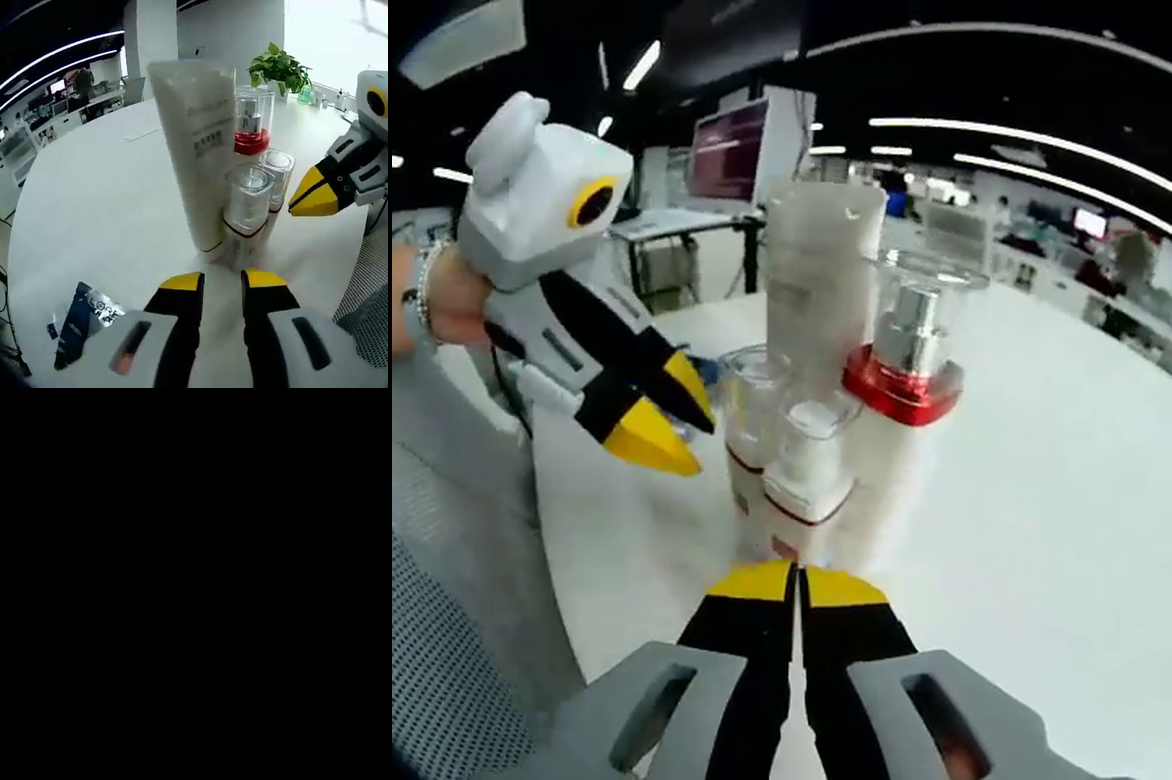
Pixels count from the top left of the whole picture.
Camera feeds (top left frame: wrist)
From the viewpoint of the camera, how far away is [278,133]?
17.31 inches

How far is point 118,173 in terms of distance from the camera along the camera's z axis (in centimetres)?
34.3

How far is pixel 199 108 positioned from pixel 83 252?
9.72 inches

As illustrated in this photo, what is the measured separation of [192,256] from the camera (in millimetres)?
193

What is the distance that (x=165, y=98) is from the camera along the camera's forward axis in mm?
68

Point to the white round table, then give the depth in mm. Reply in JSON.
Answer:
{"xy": [105, 210], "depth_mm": 264}

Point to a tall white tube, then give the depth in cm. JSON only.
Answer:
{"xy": [194, 153], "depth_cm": 9.1}

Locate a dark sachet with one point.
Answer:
[85, 319]

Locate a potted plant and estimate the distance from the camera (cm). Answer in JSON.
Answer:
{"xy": [279, 69], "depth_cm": 67.8}

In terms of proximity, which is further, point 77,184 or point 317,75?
point 317,75

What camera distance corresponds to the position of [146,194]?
0.285 m

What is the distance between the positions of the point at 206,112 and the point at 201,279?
0.325 feet

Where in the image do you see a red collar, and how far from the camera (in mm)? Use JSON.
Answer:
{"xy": [251, 144], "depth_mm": 122}

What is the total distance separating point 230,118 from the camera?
9.9 cm

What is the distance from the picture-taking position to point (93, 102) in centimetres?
175.6

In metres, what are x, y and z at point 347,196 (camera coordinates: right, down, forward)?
(0.126, 0.002, 0.099)

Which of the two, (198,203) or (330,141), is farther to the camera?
(330,141)

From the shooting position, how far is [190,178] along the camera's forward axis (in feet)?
0.330

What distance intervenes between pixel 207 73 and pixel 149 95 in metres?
2.986

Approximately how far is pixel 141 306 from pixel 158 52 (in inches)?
124.90

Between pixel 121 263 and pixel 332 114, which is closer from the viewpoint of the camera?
pixel 121 263

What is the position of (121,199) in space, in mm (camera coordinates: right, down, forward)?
(-127, 9, 281)
